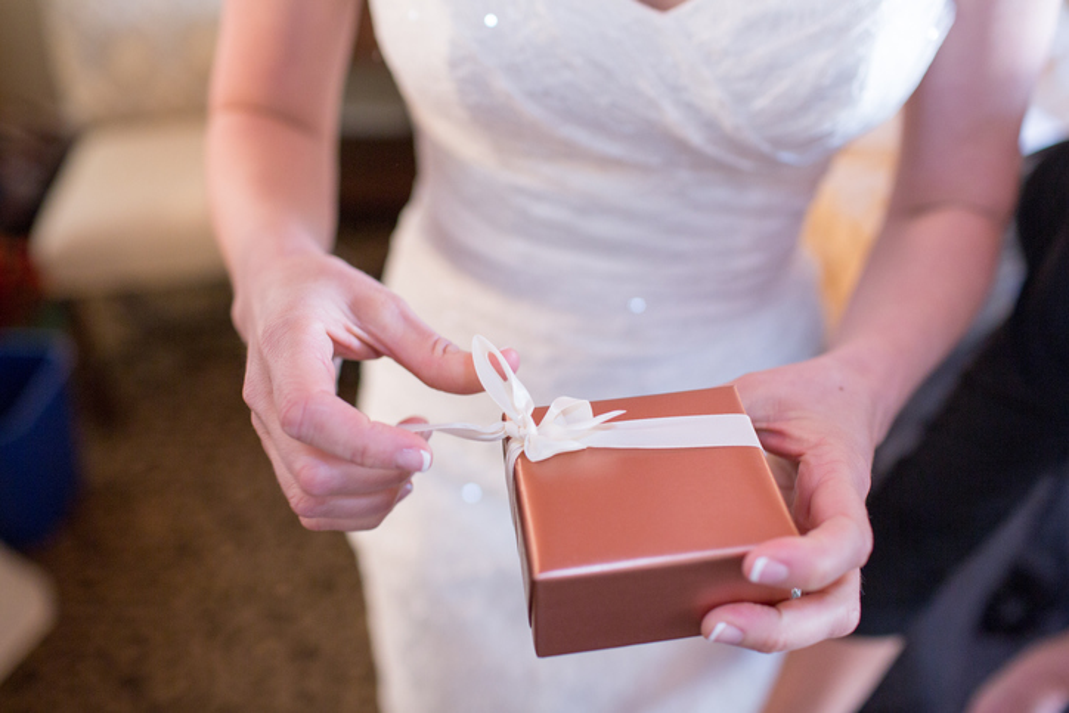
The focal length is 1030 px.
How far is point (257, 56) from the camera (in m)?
0.470
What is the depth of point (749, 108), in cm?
41.9
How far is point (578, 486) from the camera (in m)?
0.328
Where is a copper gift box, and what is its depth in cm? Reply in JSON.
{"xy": [643, 532], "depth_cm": 31.6}
